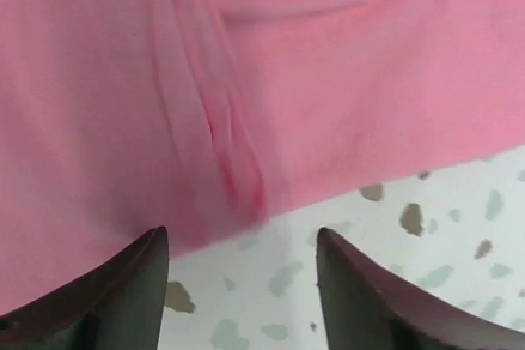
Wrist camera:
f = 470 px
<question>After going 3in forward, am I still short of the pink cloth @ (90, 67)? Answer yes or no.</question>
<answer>no</answer>
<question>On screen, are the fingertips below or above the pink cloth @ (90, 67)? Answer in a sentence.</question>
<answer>The fingertips appear below the pink cloth @ (90, 67) in the shot.</answer>
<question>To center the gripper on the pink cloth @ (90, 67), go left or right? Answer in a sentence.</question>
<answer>For alignment with the pink cloth @ (90, 67), the direction of travel is left.</answer>
